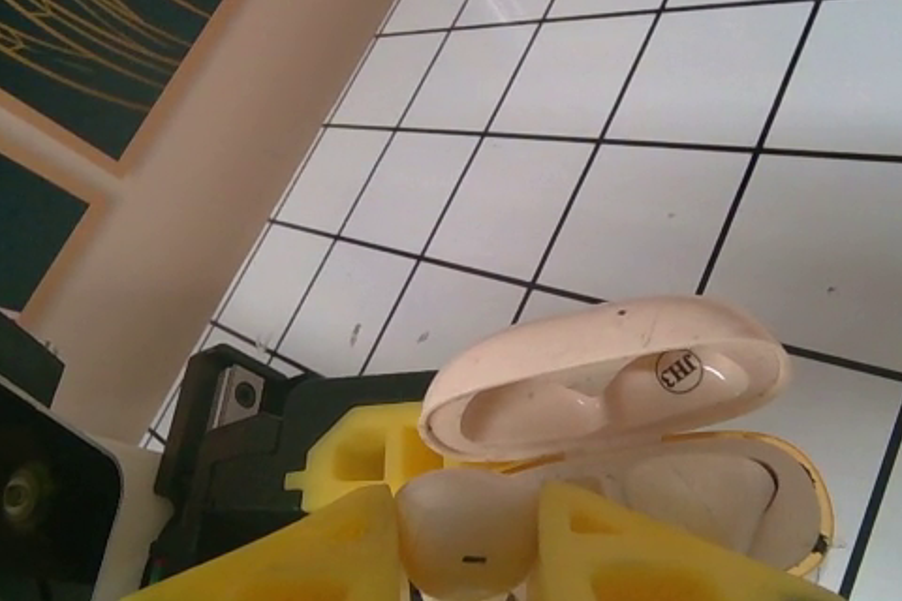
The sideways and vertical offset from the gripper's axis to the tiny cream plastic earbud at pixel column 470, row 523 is 0 millimeters right and 8 millimeters up.
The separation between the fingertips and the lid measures 29 millimeters.
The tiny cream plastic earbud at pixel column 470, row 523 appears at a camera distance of 85 millimeters.
